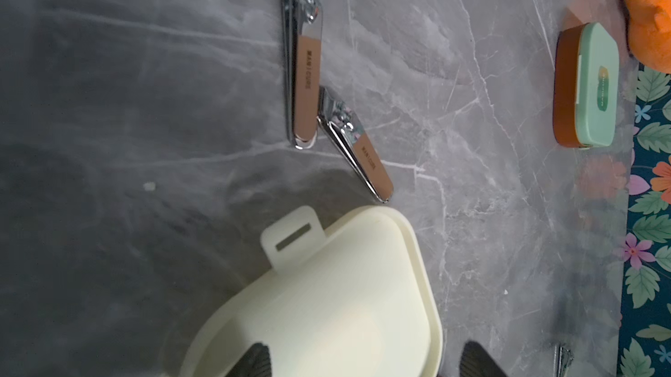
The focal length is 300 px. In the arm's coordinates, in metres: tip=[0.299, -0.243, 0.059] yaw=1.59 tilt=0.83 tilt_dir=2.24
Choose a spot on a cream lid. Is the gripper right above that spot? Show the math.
Cream lid: pixel (327, 288)
Going straight down, the gripper lands at: (314, 320)
Offset right in the picture ≈ 0.006 m
Offset up in the picture ≈ 0.011 m
Picture right, in the arm's axes = (cos(yaw), sin(yaw)) = (cos(1.59), sin(1.59)) = (-0.019, 1.000)
Picture up, in the arm's axes = (-sin(yaw), cos(yaw)) = (-1.000, -0.019)
Move = offset right × picture right + offset up × picture up = 0.006 × (-0.019, 1.000) + 0.011 × (-1.000, -0.019) = (-0.011, 0.006) m
Target = tip + move = (0.299, -0.243) + (-0.011, 0.006) = (0.288, -0.237) m
Length of the move = √((-0.011)² + 0.006²) = 0.013 m
Lined up (within 0.02 m)? 0.013 < 0.02, so yes
